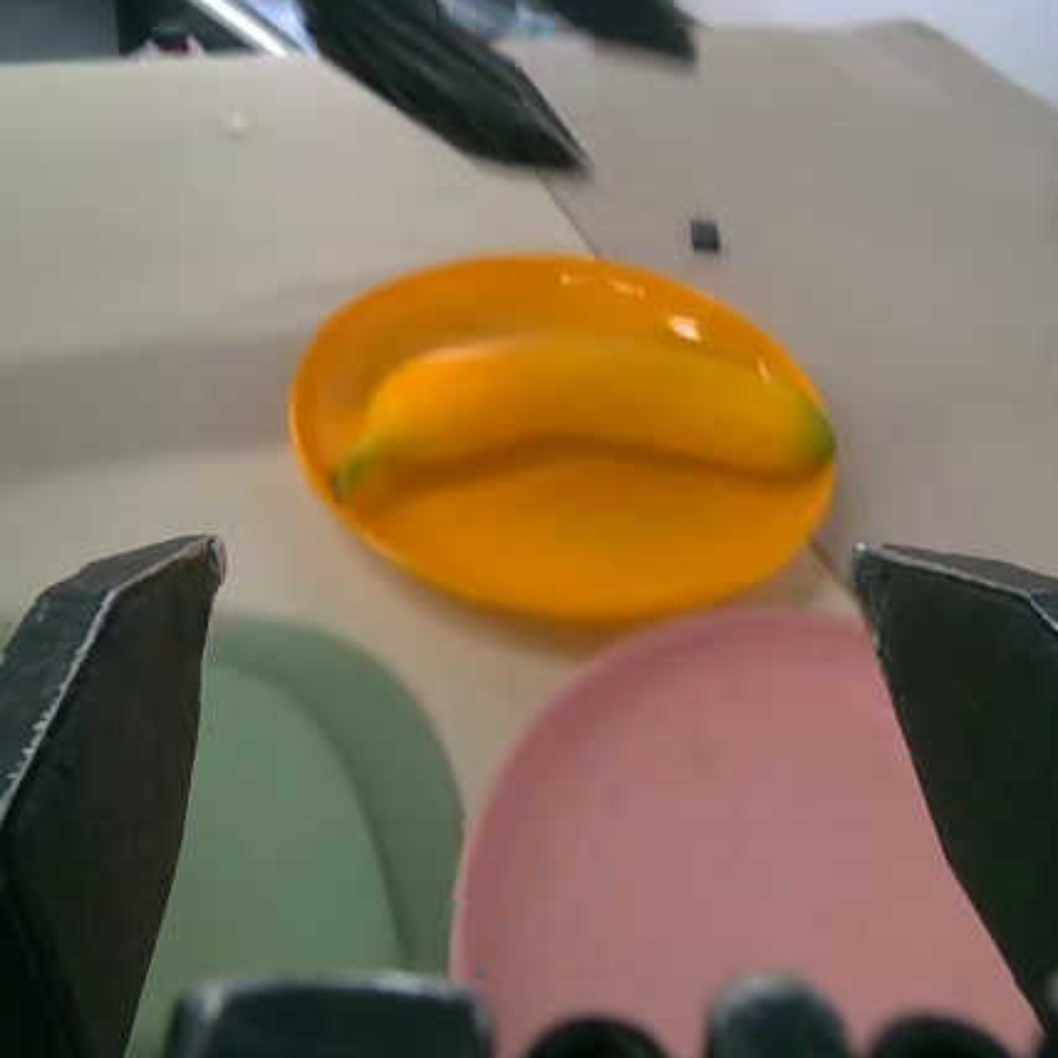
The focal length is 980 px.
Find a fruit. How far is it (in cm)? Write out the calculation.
Pixel: (638, 395)
Edges: (364, 421), (812, 399)
Apparent span = sqrt((812 - 364)^2 + (421 - 399)^2) = 449 px
Actual span ≈ 16.3 cm
Depth = focal length * actual span / apparent span = 980 * 16.3 / 449 = 35.6 cm
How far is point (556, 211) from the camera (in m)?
0.505
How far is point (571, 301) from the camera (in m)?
0.425
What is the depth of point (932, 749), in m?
0.087
